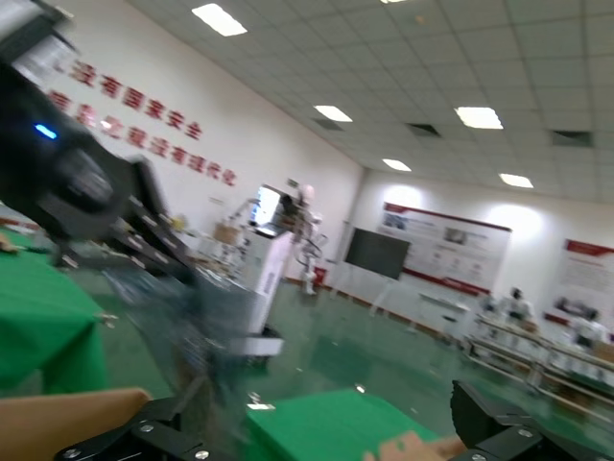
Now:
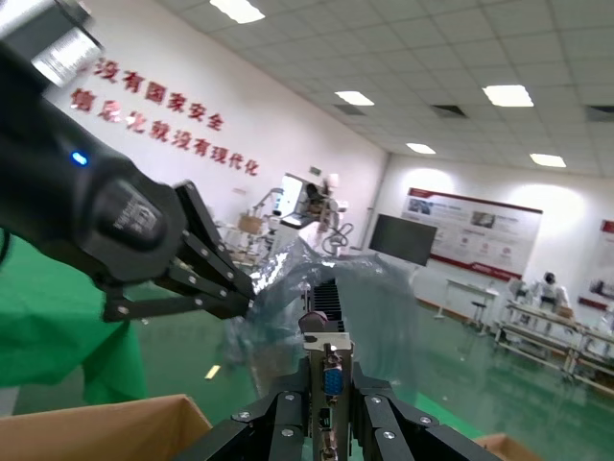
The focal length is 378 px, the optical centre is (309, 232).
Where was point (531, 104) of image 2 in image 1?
[501, 126]
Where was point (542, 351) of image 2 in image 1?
[509, 364]
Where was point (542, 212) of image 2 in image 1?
[511, 230]
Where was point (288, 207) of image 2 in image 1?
[264, 218]
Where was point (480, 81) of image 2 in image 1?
[452, 102]
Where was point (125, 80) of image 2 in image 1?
[102, 85]
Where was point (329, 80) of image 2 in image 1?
[309, 94]
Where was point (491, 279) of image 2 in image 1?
[461, 294]
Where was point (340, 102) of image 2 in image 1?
[318, 116]
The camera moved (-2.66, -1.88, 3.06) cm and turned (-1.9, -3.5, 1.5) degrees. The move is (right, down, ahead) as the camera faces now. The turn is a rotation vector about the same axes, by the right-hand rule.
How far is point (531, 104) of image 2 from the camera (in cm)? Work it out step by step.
Same point in image 1: (501, 126)
Lens distortion: small
Without the rotation = (501, 126) rotated by (1.9, 3.5, -1.5) degrees = (530, 103)
Disparity in x = 530 − 531 = -1 px, too small to triangulate
Depth by eye ≈ 572.7 cm
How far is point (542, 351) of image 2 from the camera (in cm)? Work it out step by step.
Same point in image 1: (509, 364)
Lens distortion: small
Without the rotation = (509, 364) rotated by (1.9, 3.5, -1.5) degrees = (541, 349)
Disparity in y = 349 − 351 = -2 px, too small to triangulate
Depth by eye ≈ 684.6 cm
